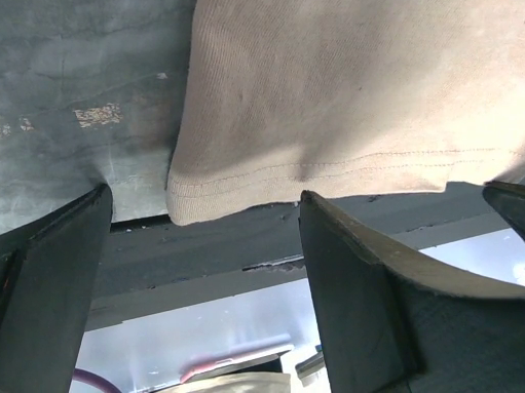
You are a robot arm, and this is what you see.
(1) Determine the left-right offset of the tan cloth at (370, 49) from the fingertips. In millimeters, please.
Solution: right 50 millimeters
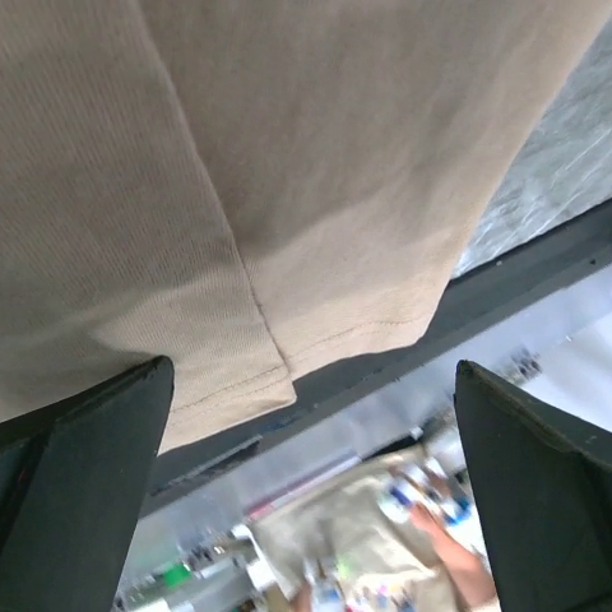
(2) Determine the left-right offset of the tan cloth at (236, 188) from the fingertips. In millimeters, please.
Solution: left 14 millimeters
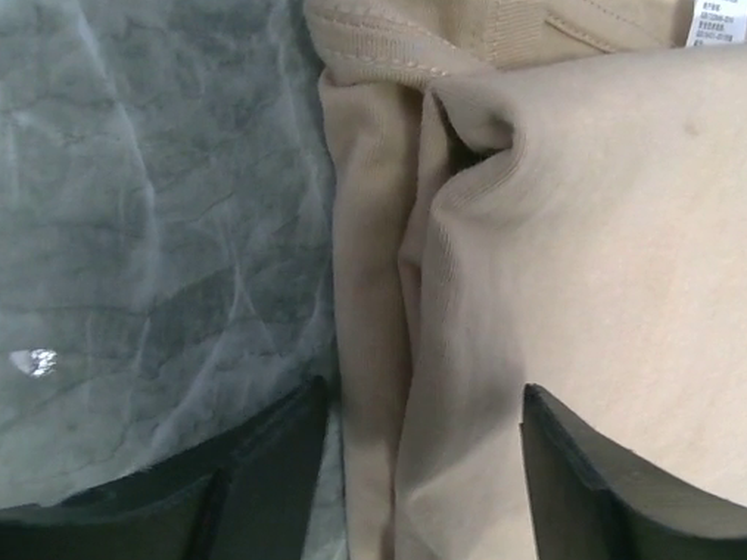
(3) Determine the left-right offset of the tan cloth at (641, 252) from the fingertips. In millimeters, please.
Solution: right 63 millimeters
